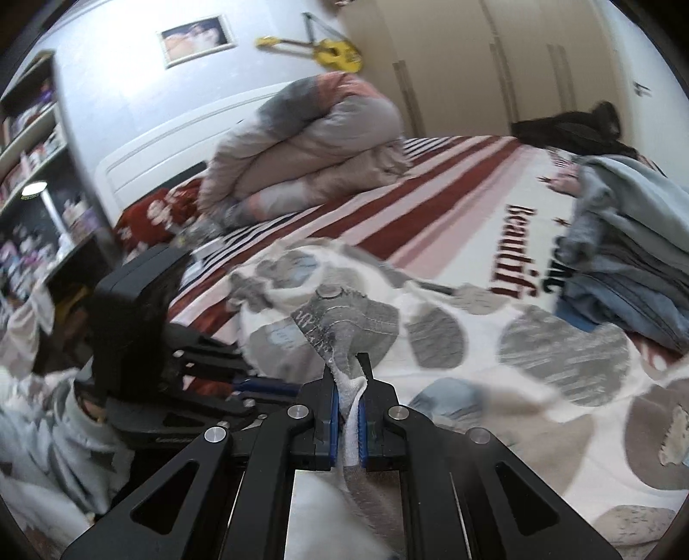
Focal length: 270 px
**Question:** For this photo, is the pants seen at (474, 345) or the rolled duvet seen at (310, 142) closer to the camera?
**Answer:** pants

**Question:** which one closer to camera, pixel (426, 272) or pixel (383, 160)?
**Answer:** pixel (426, 272)

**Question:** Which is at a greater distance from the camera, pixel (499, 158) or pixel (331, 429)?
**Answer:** pixel (499, 158)

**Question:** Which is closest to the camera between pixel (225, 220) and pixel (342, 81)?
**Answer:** pixel (342, 81)

